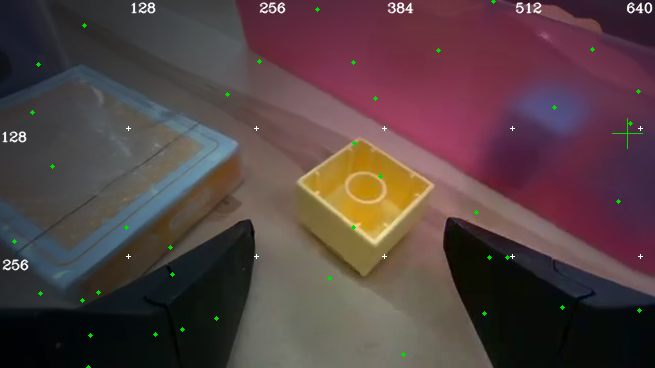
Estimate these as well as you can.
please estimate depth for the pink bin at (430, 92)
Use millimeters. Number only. 130
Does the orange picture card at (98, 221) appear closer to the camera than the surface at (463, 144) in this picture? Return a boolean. True
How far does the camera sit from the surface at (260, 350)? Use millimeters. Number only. 99
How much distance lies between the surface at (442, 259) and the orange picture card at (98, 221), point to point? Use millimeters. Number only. 116
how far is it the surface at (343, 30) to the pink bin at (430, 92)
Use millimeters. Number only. 46
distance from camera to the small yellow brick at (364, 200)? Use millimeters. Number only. 117
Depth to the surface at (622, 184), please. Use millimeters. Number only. 103
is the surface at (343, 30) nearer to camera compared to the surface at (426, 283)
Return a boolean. False
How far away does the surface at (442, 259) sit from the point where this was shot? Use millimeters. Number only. 122
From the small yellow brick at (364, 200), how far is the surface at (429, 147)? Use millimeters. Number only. 50
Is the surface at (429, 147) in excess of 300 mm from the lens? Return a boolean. False
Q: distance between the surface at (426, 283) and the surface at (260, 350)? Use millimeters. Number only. 59
